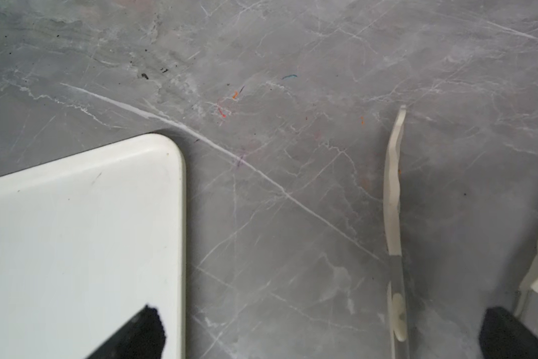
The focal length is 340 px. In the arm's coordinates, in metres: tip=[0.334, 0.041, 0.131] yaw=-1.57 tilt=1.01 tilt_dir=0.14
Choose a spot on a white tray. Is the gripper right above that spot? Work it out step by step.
White tray: at (48, 251)
Where the gripper would land: (360, 334)
Gap right in the picture ≈ -0.230 m
Gap up in the picture ≈ 0.051 m
Picture right, in the arm's axes = (cos(yaw), sin(yaw)) = (cos(-1.57), sin(-1.57)) = (0.001, -1.000)
Picture up, in the arm's axes = (-sin(yaw), cos(yaw)) = (1.000, 0.001)
Move = gap right × picture right + gap up × picture up = -0.230 × (0.001, -1.000) + 0.051 × (1.000, 0.001) = (0.051, 0.230) m
Target = tip + move = (0.334, 0.041) + (0.051, 0.230) = (0.385, 0.271) m
Length of the move = √(0.051² + 0.230²) = 0.236 m
Lined up (within 0.02 m)? 0.236 ≥ 0.02, so no
